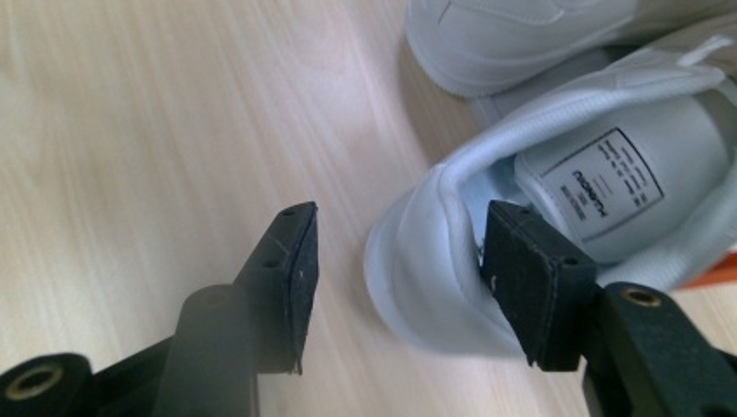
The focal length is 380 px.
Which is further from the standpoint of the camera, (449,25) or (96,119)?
(96,119)

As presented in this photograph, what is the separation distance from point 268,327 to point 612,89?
134mm

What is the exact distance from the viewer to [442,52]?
20.7 centimetres

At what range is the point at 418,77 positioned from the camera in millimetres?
239

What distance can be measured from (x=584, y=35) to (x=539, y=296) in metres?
0.16

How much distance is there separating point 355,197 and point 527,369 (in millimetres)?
138

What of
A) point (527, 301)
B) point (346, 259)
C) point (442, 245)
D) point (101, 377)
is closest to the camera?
point (101, 377)

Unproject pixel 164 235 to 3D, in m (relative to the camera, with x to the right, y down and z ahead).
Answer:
(-0.113, 0.015, 0.208)

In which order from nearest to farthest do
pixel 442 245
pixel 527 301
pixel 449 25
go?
pixel 527 301, pixel 442 245, pixel 449 25

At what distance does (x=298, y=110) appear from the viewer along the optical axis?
228 millimetres

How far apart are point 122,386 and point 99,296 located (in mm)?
173

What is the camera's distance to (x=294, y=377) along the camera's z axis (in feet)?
0.66

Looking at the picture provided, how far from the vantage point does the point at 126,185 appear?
0.692 feet

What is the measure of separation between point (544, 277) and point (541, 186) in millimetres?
91

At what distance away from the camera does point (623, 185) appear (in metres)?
0.14

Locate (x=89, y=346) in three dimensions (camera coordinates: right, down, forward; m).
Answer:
(-0.145, 0.072, 0.195)

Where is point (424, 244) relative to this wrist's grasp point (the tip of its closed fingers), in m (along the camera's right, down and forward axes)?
(0.008, 0.004, 0.001)

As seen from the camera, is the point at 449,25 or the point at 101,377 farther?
the point at 449,25

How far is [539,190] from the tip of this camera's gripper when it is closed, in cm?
7.5

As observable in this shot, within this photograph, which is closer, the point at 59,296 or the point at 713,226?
the point at 713,226

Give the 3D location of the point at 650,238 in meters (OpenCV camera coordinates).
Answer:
(0.102, 0.011, 0.135)

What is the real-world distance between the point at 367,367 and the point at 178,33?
22.8 centimetres

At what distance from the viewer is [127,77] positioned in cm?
22.3

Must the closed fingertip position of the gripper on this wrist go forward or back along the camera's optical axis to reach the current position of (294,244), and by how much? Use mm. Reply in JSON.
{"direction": "back", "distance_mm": 31}

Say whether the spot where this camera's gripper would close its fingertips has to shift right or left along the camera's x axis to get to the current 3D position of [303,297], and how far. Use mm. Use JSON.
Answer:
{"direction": "left", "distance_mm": 23}

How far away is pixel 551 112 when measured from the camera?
11.4 centimetres

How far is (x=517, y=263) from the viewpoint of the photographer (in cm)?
8.5
